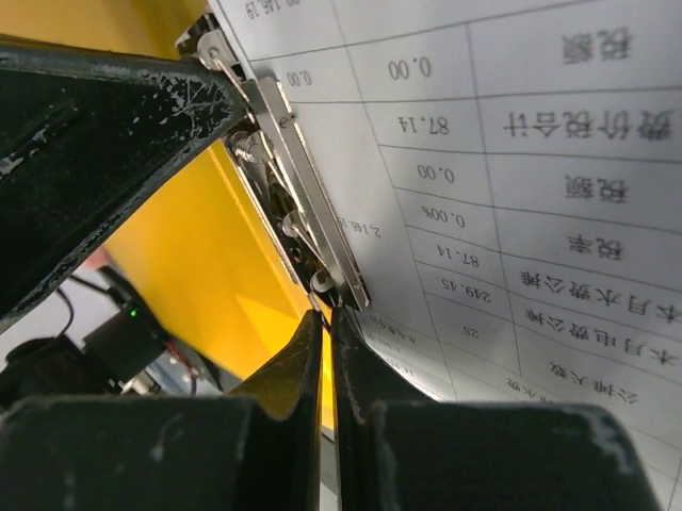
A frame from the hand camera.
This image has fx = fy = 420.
So how far away from us is the spot at pixel (130, 268) in this picture? [mm]
Answer:
381 mm
Which is further into the scene, the spot at pixel (471, 67) or the clip at (309, 214)?
Answer:
the clip at (309, 214)
What's the straight distance from the spot at pixel (196, 149) over to the clip at (309, 214)? [mm]
Answer:
34 mm
